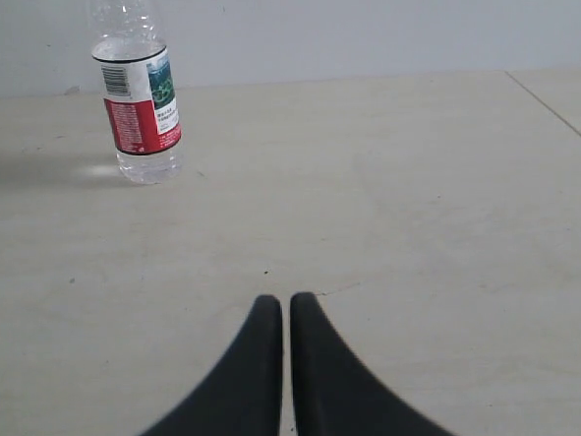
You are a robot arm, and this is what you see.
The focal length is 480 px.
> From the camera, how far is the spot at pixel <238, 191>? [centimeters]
45 cm
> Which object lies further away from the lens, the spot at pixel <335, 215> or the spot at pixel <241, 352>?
the spot at pixel <335, 215>
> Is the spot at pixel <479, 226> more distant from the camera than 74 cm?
no
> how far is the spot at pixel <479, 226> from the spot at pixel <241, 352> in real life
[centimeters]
36 cm
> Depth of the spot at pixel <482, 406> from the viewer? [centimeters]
28 cm
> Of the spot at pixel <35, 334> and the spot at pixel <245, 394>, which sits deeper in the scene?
the spot at pixel <35, 334>
